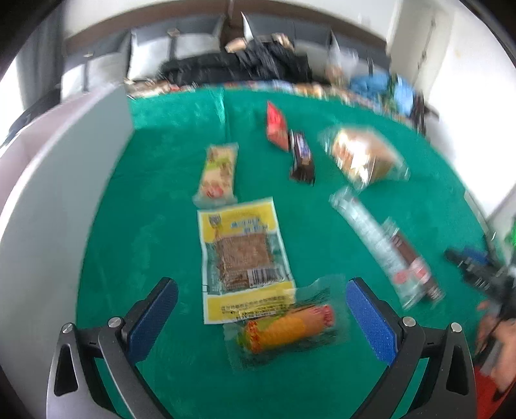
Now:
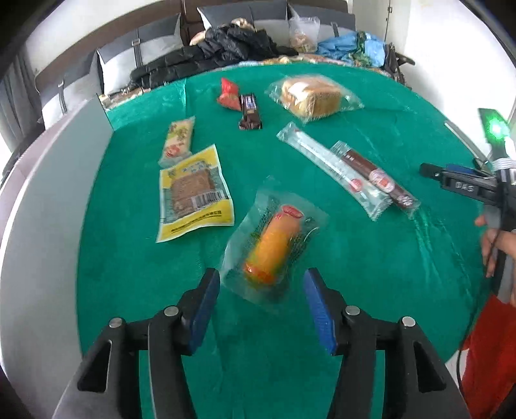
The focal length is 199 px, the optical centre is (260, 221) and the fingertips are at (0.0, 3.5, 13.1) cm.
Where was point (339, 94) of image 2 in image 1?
[394, 161]
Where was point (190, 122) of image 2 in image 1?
[233, 153]
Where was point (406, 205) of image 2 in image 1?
[434, 297]
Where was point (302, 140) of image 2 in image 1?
[356, 213]
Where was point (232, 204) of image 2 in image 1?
[294, 288]
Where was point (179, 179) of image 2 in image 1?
[228, 236]
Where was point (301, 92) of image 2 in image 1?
[363, 154]
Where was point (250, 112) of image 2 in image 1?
[305, 164]
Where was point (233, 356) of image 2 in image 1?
out of view
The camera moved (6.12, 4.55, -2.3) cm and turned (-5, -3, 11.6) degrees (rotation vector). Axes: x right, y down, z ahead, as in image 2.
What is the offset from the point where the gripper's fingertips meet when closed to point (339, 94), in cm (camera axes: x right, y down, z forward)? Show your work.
Match in image 1: (394, 161)
Lens distortion: too large to triangulate
Estimated depth ≈ 22.9 cm
Right of the camera ≈ 11.6 cm
Down from the camera ≈ -18.5 cm
Offset = (right, down, depth) − fingertips = (11.6, -18.5, 22.9) − (0.0, 3.5, 13.1) = (11.6, -22.0, 9.8) cm
Between the fingers? no
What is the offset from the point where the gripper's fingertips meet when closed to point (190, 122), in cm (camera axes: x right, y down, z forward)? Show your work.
Match in image 1: (233, 153)
Lens distortion: too large to triangulate
Estimated depth ≈ 24.1 cm
Right of the camera ≈ -9.8 cm
Down from the camera ≈ -13.9 cm
Offset = (right, down, depth) − fingertips = (-9.8, -13.9, 24.1) − (0.0, 3.5, 13.1) = (-9.8, -17.4, 11.0) cm
Between the fingers? no
